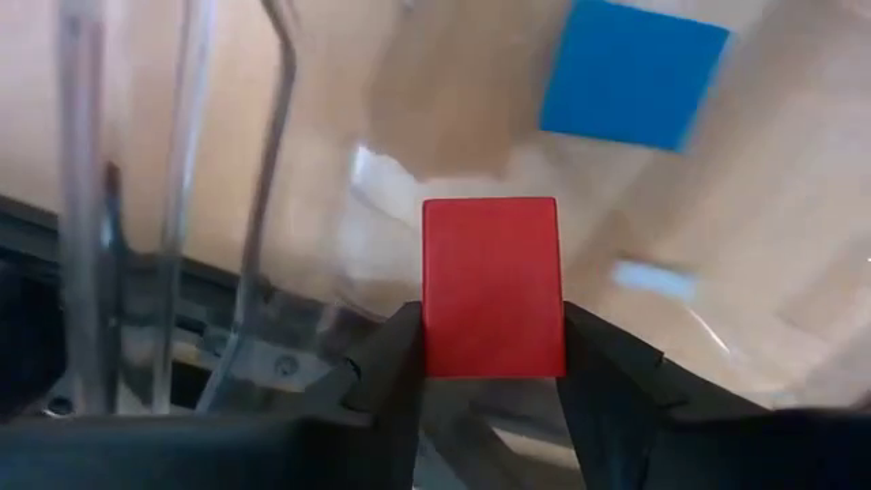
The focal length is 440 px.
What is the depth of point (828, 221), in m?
0.159
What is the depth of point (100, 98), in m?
0.124
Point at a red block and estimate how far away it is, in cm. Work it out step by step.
Location: (494, 328)
Edges: (494, 199), (494, 376)
Apparent size = 376 − 199 = 177 px
Actual size ≈ 3.6 cm
Distance = focal length × actual size / apparent size = 440 × 3.6 / 177 = 8.9 cm
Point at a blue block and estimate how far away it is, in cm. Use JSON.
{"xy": [606, 80], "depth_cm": 12.6}
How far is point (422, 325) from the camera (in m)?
0.090
